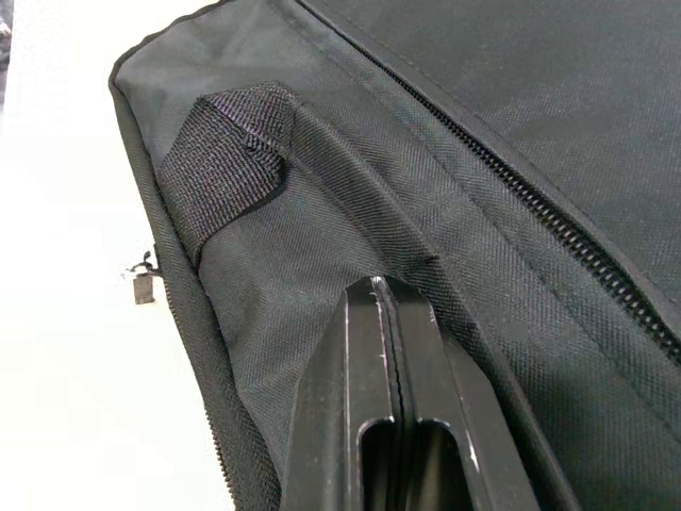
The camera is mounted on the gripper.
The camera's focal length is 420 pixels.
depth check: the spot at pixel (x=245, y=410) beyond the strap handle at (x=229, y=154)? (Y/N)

N.

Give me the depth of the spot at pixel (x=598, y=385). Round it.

7 cm.

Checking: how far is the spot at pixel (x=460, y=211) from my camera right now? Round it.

9 cm.

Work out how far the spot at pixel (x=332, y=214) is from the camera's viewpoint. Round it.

11 cm.

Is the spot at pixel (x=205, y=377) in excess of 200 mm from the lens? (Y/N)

N.

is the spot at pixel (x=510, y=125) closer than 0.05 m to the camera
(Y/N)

N.

